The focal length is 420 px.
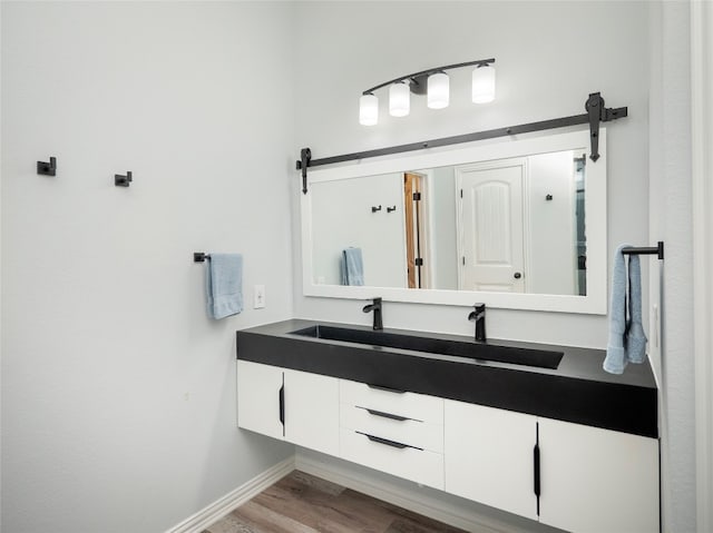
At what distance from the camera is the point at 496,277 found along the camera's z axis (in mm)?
1879

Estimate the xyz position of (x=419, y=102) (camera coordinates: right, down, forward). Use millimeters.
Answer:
(310, -807, 2059)

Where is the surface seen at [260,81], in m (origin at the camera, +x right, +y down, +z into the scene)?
(-0.52, -1.01, 2.27)

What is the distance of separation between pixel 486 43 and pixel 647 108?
72 cm

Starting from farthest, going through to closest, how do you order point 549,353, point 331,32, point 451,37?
point 331,32 > point 451,37 > point 549,353

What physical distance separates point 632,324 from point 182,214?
1742 millimetres

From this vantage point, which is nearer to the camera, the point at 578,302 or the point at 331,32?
the point at 578,302

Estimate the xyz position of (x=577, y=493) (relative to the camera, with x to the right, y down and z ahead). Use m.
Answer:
(0.70, 0.72, 1.31)

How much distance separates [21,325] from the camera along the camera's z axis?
1.38 metres

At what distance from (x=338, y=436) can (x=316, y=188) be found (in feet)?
4.41

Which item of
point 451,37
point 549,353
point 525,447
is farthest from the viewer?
point 451,37

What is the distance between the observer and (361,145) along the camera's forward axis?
2.24 meters

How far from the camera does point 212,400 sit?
6.65 ft

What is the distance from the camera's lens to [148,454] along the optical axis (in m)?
1.75

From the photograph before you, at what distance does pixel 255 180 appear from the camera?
2248 mm

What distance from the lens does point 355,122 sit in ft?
7.39

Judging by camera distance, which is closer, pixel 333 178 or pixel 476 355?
pixel 476 355

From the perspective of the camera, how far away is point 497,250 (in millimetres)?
1876

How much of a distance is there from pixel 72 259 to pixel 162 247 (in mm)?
350

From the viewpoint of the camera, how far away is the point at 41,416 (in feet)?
4.69

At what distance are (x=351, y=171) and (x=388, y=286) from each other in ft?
2.15

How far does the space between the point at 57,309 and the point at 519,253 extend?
181cm
